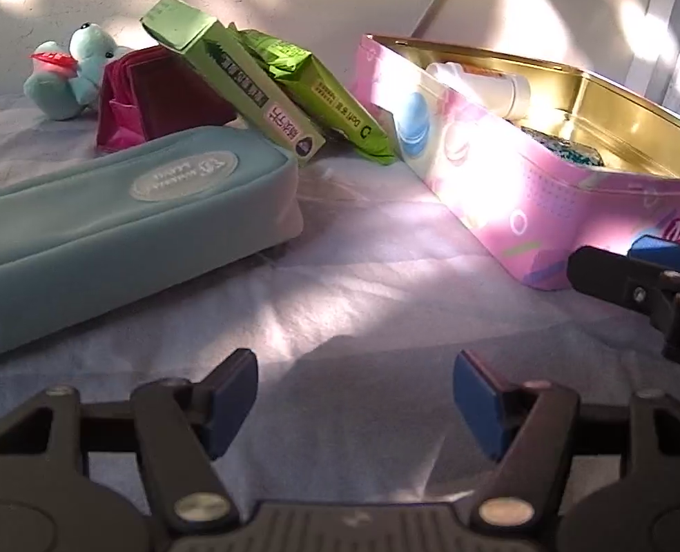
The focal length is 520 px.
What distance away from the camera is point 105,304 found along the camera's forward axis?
0.187 metres

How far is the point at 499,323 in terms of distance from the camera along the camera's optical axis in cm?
23.5

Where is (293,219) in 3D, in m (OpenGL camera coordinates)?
(-0.023, 0.028, -0.251)

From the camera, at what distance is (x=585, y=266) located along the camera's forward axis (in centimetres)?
18.6

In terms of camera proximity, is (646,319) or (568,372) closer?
(568,372)

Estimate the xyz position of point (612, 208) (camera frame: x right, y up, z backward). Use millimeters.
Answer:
(140, 33, -237)

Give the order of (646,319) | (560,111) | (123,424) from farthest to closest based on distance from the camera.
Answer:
(560,111)
(646,319)
(123,424)

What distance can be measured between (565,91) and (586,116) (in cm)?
4.1

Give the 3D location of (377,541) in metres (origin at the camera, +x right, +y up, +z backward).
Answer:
(0.004, -0.032, -0.056)

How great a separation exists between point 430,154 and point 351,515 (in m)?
0.304

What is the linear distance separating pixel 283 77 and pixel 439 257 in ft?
0.440

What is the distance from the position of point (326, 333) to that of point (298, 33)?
1.227 feet

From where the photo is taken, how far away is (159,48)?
29.8cm

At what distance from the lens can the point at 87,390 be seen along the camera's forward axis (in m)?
0.168

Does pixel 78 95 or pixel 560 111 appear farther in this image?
pixel 560 111

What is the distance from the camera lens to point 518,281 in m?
0.265

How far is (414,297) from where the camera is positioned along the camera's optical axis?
0.793ft

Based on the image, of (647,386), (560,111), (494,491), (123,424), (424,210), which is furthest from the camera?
(560,111)

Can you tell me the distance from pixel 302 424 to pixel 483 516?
122mm

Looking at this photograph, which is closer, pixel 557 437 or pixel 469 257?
pixel 557 437

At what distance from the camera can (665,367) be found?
0.730 feet

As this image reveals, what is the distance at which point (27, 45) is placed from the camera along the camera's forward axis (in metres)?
0.390

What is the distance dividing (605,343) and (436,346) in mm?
92
